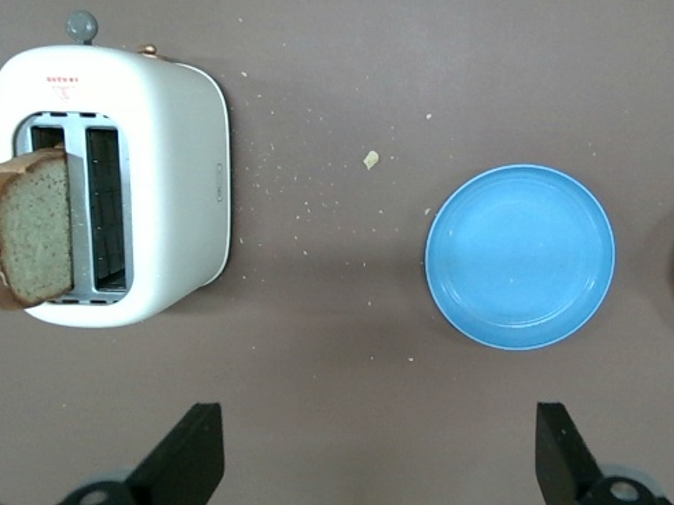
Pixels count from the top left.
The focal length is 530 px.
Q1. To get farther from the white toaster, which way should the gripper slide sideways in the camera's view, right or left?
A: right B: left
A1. A

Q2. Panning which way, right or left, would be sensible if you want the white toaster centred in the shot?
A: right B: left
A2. B

